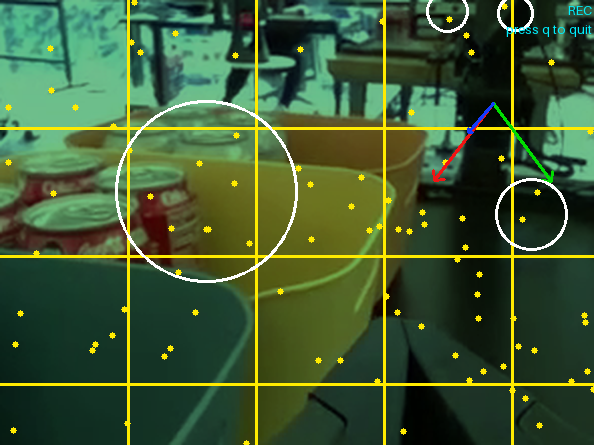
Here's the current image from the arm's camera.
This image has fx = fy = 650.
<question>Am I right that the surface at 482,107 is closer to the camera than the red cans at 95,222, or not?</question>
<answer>no</answer>
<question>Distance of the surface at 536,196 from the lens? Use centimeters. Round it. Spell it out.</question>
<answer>seventy centimetres</answer>
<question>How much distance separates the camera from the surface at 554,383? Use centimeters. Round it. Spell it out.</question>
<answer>thirty-nine centimetres</answer>
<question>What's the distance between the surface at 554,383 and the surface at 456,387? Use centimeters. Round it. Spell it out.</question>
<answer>thirty-five centimetres</answer>
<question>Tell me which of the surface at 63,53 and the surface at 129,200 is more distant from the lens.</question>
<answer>the surface at 63,53</answer>
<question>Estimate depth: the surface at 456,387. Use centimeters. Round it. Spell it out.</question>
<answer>eight centimetres</answer>
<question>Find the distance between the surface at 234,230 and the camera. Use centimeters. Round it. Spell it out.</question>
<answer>forty-six centimetres</answer>
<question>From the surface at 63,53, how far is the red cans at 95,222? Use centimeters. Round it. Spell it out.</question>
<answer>four hundred thirty-five centimetres</answer>
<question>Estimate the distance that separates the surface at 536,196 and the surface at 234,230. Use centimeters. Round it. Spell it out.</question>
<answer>thirty-nine centimetres</answer>
